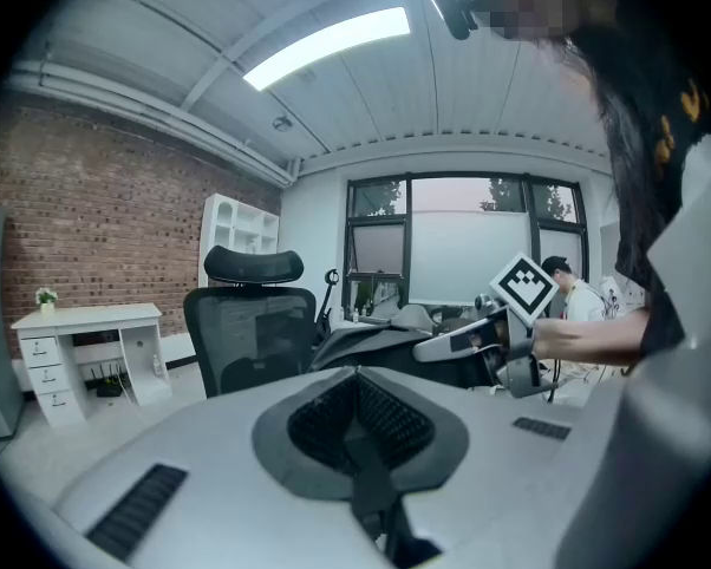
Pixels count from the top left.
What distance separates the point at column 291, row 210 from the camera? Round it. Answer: Somewhere near 2.59 meters.
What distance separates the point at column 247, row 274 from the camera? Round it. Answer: Somewhere near 0.58 meters.
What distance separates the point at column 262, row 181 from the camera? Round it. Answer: Somewhere near 2.29 meters.
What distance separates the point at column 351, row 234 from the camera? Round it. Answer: Somewhere near 2.57 meters.
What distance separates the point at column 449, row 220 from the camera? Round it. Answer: Somewhere near 2.09 meters.
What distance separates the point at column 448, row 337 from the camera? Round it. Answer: Somewhere near 0.19 meters.
